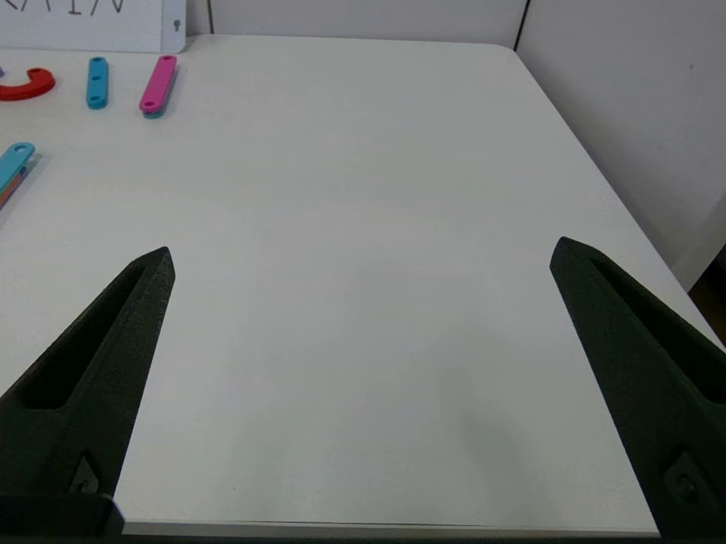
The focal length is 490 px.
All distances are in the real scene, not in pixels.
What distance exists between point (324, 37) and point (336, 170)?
12.71 inches

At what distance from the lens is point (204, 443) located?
0.22 metres

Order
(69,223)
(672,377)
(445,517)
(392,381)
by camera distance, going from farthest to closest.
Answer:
(69,223)
(392,381)
(445,517)
(672,377)

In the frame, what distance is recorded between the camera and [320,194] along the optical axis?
377 mm

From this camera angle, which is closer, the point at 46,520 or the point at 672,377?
the point at 46,520

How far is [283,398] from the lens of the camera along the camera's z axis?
244mm

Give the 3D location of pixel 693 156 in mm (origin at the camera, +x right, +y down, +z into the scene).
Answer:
(241, -85, 380)

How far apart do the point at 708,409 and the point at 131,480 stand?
0.21m

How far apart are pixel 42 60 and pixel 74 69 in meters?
0.05

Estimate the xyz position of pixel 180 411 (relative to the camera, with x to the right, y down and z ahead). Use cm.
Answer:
(-9.0, 6.8, 23.3)

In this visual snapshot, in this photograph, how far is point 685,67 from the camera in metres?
0.39

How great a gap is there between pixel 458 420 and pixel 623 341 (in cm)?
15.6

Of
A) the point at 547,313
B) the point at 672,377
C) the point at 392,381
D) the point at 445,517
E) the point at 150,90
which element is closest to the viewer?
the point at 672,377

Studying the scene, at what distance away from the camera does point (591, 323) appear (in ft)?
0.37

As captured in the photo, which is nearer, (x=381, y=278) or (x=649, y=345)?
(x=649, y=345)

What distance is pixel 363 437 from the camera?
23.2 cm

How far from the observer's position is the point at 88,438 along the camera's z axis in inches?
3.05

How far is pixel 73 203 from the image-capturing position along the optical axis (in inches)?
13.68

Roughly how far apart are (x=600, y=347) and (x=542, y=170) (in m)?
0.35

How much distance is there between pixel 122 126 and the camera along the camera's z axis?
436mm

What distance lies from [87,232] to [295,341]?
0.574 feet

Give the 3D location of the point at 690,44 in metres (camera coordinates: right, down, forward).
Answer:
(0.243, -0.170, 0.387)
